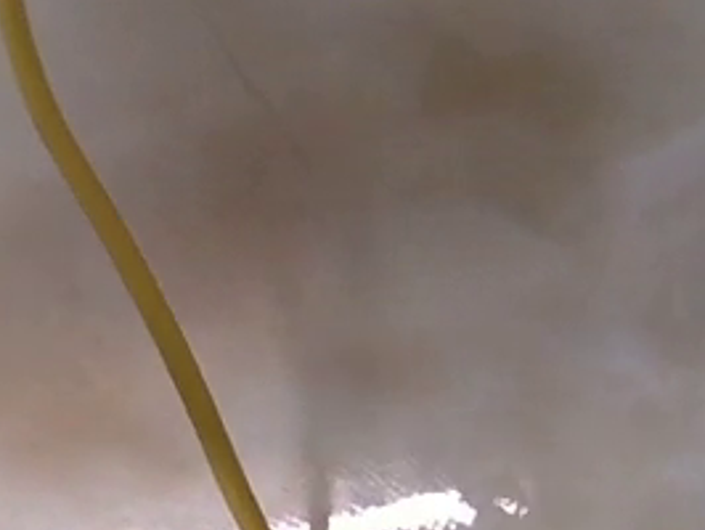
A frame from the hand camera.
what is distance of the point at (17, 91) to the camera
Answer in a sentence.
I'd estimate 0.125 m.
How far back from the lens is the point at (282, 390)? Answer in a sentence.
That's 0.130 m.
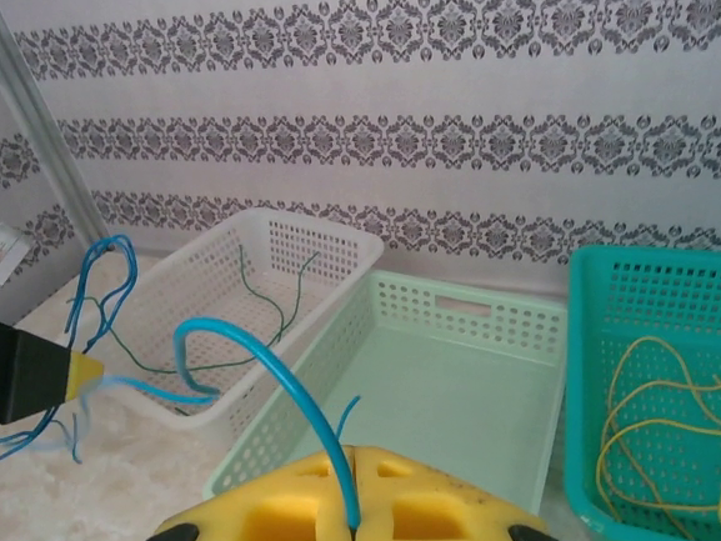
what is distance of the point at (651, 305) to the camera
Answer in a sentence.
I'd estimate 0.572 m.
How far back from the lens is the point at (534, 176)? Answer in a sentence.
That's 0.613 m.
